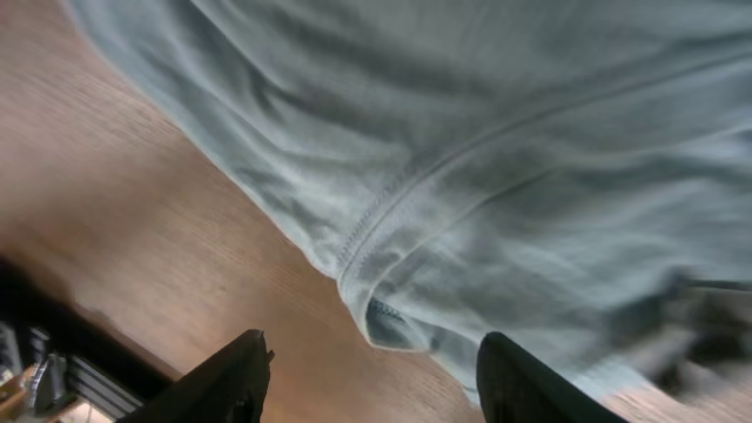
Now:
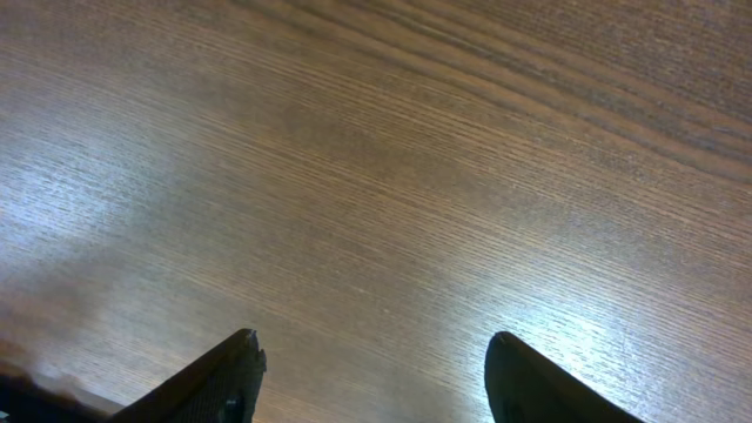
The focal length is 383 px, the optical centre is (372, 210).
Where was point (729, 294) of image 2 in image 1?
out of view
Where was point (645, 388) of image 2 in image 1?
out of view
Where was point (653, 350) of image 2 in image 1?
out of view
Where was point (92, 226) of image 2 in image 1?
[102, 163]
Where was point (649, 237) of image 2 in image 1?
out of view
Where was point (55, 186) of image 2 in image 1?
[58, 107]
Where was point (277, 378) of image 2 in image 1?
[309, 379]
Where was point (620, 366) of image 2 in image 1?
out of view
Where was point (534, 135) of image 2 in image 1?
out of view
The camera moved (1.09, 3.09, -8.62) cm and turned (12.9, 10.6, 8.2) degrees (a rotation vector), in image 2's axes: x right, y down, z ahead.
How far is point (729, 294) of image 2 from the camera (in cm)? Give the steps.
In image 1: out of view, so can't triangulate
Depth by eye ~ 21.1 cm
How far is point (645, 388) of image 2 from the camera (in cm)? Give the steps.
In image 1: out of view, so can't triangulate
Depth by eye ~ 23.1 cm
